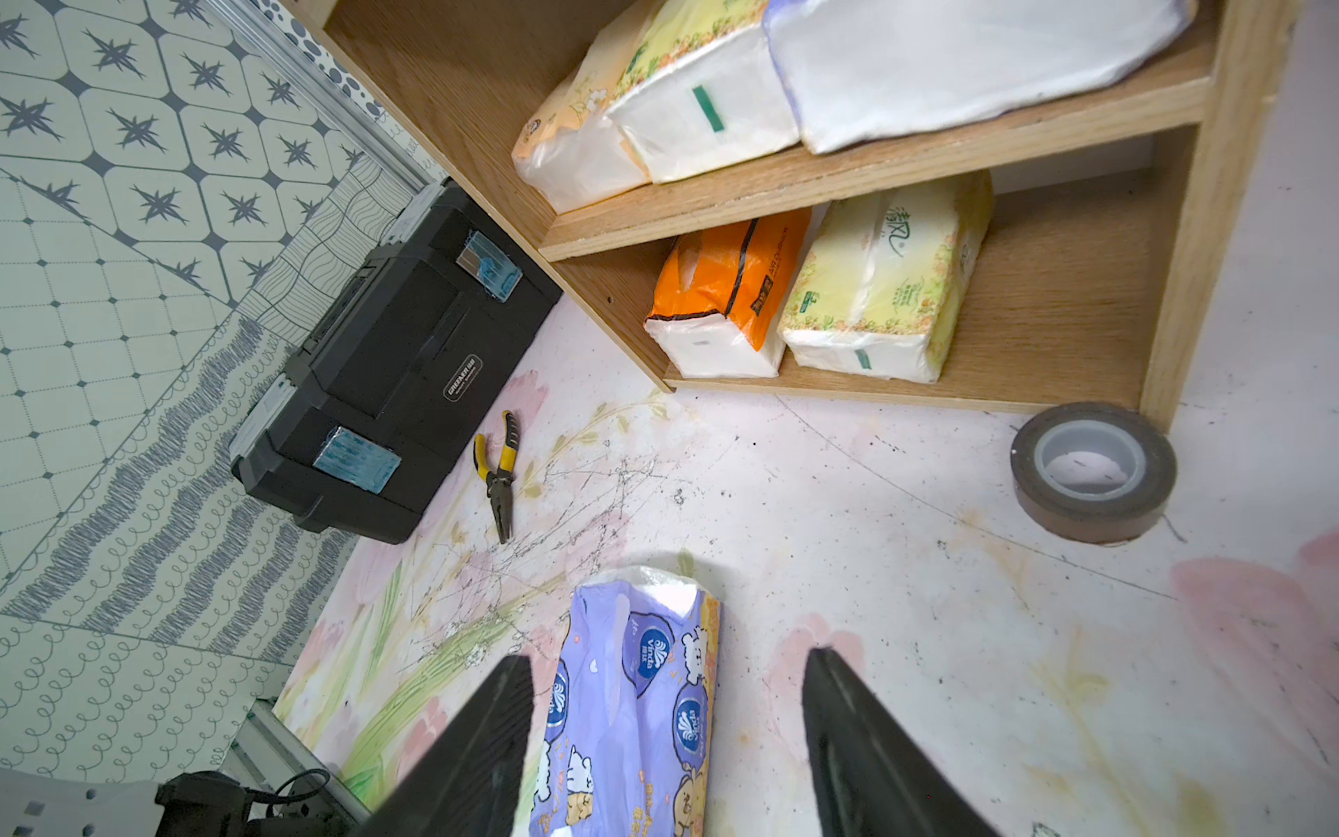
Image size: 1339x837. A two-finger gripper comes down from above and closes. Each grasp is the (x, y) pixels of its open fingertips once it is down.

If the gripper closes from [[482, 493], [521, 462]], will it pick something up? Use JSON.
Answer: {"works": true}

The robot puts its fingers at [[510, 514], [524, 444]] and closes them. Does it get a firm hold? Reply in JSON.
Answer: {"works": false, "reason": "finger_hits_object"}

